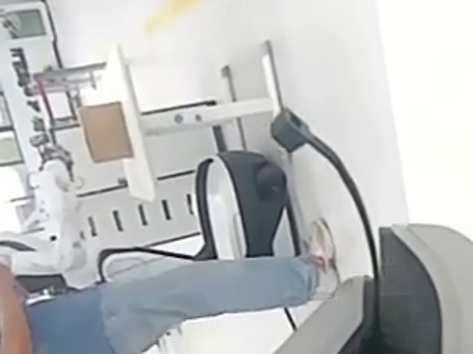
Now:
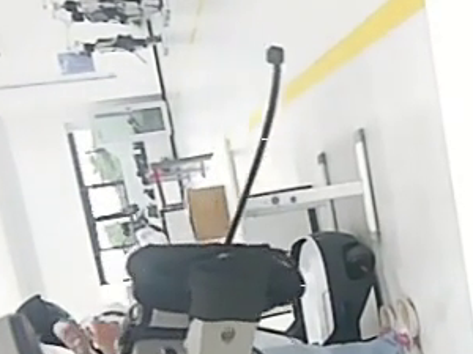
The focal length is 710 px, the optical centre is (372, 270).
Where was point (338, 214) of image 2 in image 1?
[245, 133]
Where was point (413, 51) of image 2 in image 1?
out of view
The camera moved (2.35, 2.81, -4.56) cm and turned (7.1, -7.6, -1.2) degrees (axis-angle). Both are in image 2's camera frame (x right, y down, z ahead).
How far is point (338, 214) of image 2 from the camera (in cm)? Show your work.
Same point in image 1: (245, 133)
Lens distortion: small
Corrected for the turn = (245, 133) rotated by (-7.1, 7.6, 1.2) degrees = (344, 222)
Disparity in y = 222 - 214 = 8 px, too small to triangulate
Estimated depth: about 343.4 cm
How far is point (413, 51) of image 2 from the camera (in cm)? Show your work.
Same point in image 1: out of view, so can't triangulate
Estimated depth: about 234.0 cm
